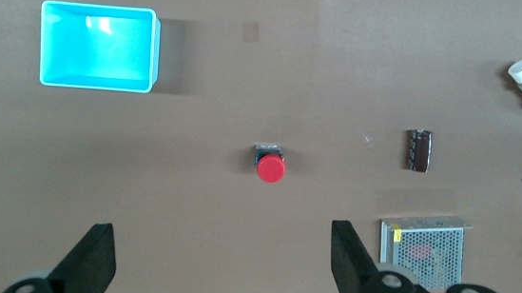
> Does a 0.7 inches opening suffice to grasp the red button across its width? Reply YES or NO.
NO
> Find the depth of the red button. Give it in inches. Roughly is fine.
20 inches
